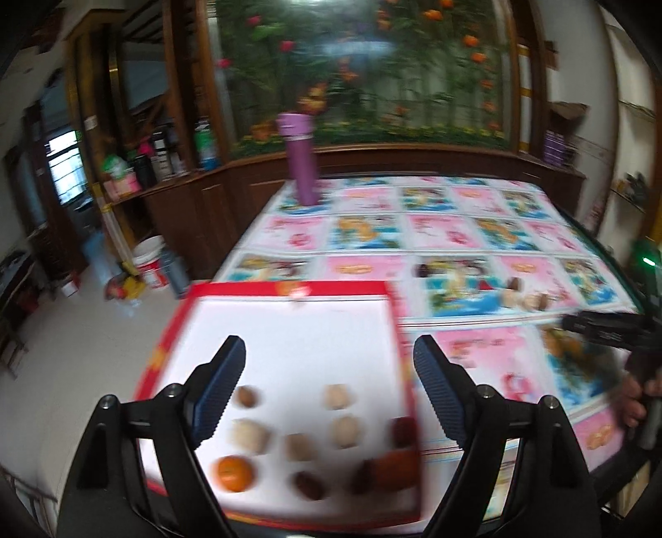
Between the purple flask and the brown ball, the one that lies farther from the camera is the purple flask.
